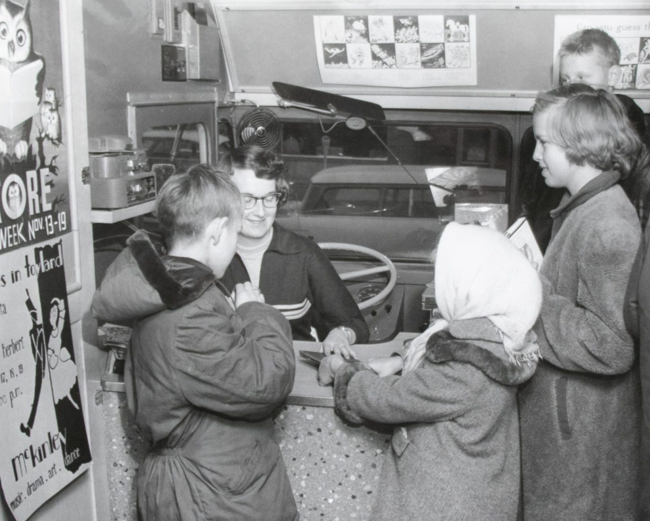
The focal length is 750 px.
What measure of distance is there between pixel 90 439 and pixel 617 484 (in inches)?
63.5

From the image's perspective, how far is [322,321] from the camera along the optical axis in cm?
300

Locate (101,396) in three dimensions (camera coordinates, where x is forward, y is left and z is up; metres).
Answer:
(2.48, 0.73, -0.44)

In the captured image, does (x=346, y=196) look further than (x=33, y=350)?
Yes

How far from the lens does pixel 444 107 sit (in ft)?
12.0

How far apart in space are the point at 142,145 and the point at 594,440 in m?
1.92

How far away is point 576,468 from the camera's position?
2.16 metres

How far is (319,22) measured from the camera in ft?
11.4

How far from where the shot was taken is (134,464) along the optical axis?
254 cm

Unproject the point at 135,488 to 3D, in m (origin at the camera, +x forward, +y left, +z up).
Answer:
(2.49, 0.62, -0.75)

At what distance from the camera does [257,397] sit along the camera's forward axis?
74.9 inches

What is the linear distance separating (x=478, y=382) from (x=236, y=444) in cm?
66

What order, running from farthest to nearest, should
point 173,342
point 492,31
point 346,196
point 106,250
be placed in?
point 346,196 > point 492,31 > point 106,250 > point 173,342

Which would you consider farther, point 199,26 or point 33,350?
point 199,26

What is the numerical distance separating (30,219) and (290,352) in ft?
2.58

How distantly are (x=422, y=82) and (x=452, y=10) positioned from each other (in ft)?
1.32

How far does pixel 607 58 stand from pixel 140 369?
81.0 inches

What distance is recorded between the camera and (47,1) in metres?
2.09

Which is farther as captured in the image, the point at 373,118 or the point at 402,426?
the point at 373,118

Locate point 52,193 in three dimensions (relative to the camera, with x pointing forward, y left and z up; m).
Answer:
(2.16, 0.77, 0.19)

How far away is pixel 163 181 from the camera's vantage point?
3.04 m

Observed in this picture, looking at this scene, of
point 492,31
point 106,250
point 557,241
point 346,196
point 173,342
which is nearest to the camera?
point 173,342

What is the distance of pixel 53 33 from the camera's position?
2136 mm
